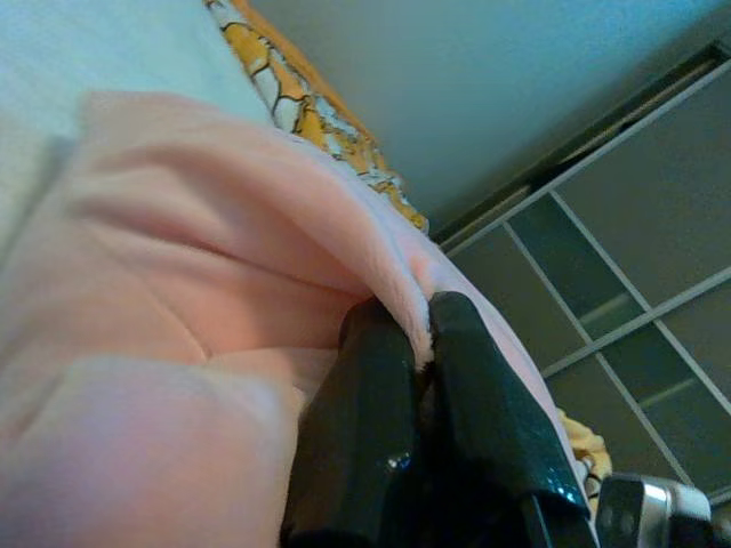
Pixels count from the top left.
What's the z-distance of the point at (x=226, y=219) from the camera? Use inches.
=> 4.0 in
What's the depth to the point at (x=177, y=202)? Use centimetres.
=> 10.6 cm
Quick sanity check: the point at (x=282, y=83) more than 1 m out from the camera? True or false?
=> false
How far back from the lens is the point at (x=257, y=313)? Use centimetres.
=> 9.8 cm
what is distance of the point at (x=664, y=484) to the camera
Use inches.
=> 9.0 in
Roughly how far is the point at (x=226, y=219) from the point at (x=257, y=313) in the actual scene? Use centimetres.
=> 2.2 cm
